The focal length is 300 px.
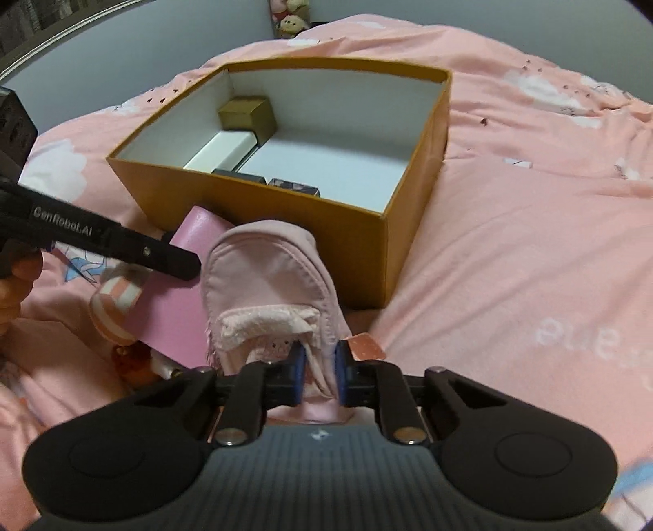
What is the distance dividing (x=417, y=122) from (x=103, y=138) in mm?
423

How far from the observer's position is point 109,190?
11.71 inches

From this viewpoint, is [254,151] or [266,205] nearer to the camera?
[266,205]

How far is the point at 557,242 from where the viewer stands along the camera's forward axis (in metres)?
0.163

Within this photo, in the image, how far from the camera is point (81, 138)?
0.322 meters

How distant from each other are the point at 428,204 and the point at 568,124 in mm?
397

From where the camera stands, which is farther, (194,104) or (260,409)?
(194,104)

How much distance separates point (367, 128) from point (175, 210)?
0.218 meters

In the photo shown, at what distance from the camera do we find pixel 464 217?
8.60 inches

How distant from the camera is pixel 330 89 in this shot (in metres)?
0.288

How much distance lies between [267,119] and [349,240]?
0.284 meters

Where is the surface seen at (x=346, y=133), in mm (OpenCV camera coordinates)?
(23, -170, 330)

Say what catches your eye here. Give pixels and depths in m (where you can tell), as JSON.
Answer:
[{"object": "striped roll", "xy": [116, 302], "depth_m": 0.171}, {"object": "pale pink pouch", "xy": [265, 278]}, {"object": "pink bedspread", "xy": [530, 244], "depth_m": 0.170}]

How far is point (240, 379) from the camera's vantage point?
0.269ft

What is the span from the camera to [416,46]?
1.486ft

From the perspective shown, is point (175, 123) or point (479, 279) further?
point (175, 123)

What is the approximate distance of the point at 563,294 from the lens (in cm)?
13.0

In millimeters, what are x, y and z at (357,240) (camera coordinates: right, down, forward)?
(16, -20, 157)
